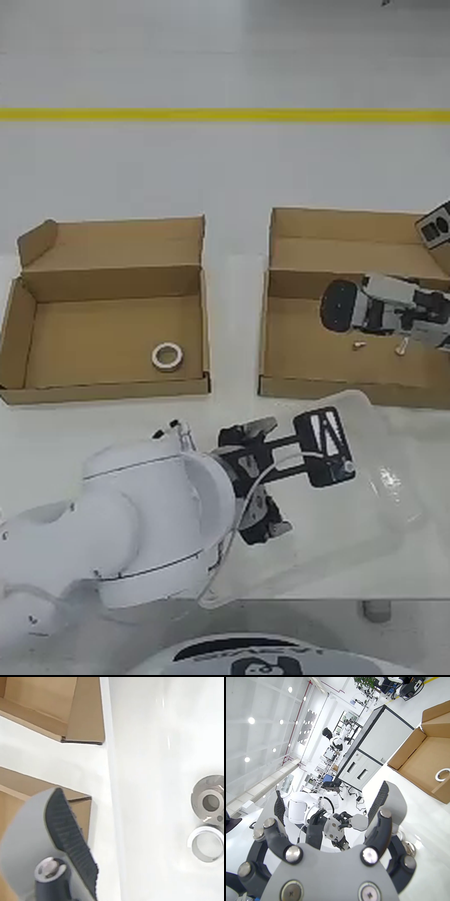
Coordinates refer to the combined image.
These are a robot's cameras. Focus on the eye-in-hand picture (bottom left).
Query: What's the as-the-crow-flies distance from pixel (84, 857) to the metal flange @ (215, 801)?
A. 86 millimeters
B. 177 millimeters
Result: B. 177 millimeters
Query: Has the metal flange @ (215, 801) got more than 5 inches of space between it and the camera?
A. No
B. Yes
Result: B. Yes
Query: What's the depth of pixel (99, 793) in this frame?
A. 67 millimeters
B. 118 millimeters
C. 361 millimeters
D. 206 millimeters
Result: C. 361 millimeters
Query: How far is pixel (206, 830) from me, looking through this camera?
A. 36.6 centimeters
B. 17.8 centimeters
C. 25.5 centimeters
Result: C. 25.5 centimeters
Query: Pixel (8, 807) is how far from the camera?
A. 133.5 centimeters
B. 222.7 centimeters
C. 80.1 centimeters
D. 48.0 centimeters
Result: D. 48.0 centimeters
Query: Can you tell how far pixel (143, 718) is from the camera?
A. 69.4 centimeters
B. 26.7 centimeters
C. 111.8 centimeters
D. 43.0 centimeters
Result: B. 26.7 centimeters
